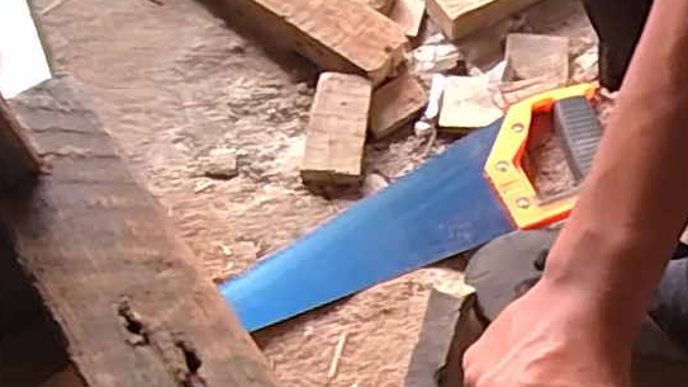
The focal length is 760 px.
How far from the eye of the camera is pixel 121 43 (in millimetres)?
750

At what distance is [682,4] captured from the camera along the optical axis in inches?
12.90

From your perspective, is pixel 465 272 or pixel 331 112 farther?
pixel 331 112

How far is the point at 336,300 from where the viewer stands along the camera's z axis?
587 millimetres

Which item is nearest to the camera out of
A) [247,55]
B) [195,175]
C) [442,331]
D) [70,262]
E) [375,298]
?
[70,262]

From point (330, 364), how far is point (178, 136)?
256mm

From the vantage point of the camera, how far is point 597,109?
0.685m

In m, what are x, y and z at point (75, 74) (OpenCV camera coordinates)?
(-0.252, -0.112, 0.735)

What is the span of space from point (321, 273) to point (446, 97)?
222mm

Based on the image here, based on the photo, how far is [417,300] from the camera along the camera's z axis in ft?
1.922

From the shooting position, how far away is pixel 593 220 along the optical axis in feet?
1.239

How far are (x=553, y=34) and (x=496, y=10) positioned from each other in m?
0.060

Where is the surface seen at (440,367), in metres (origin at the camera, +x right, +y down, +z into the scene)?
(0.066, 0.119, 0.520)

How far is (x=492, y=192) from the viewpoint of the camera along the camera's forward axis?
2.071 feet

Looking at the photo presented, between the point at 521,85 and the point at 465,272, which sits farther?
the point at 521,85

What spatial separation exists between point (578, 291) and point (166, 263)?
0.806 feet

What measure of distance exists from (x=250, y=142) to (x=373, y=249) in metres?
0.159

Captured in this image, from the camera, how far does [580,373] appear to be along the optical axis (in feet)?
1.194

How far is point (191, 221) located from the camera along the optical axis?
0.636 metres

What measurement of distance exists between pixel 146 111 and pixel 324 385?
30.9cm

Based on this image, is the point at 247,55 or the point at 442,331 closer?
the point at 442,331

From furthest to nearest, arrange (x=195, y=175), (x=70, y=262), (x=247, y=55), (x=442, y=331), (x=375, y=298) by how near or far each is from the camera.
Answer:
(x=247, y=55), (x=195, y=175), (x=375, y=298), (x=442, y=331), (x=70, y=262)

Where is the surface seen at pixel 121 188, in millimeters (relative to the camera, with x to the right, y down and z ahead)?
(-61, -1, 213)
